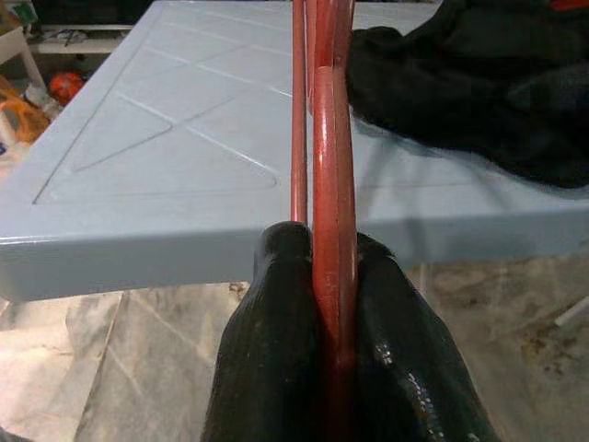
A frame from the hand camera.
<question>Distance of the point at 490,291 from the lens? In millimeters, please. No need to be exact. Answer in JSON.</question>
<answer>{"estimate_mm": 1147}</answer>
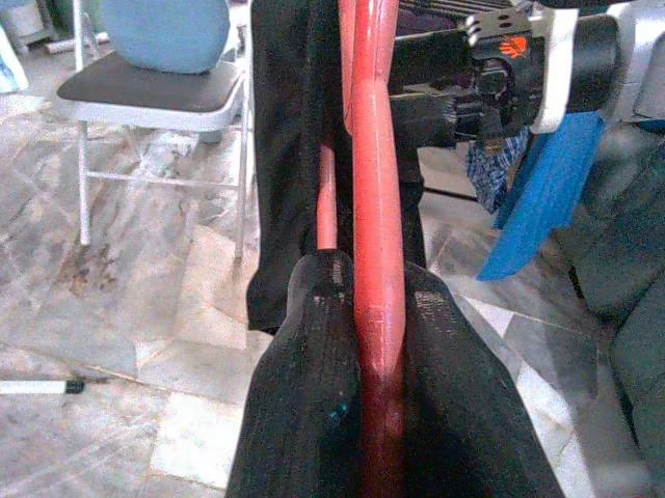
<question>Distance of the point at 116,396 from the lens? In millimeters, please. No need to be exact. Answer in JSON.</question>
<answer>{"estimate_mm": 857}</answer>
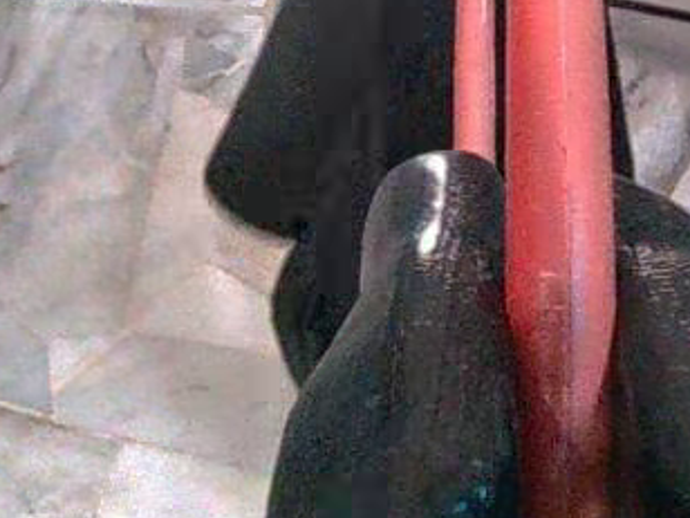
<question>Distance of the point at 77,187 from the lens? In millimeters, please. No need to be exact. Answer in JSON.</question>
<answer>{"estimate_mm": 1154}</answer>
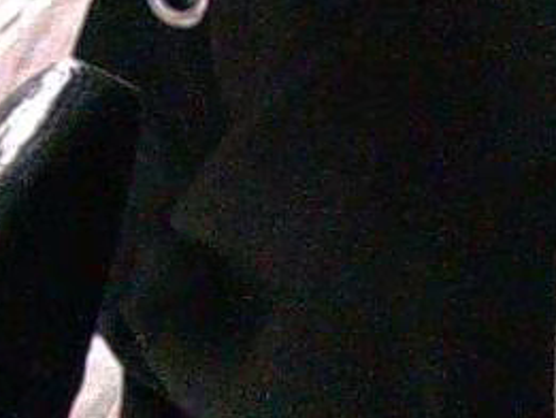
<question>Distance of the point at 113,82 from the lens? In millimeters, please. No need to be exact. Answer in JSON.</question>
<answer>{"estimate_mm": 90}</answer>
